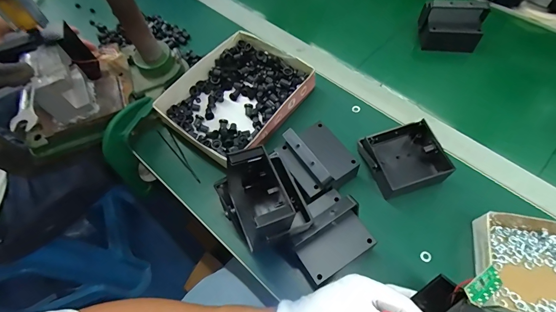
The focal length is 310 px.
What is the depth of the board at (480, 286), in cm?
24.2
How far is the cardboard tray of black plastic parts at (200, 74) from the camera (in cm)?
48.6
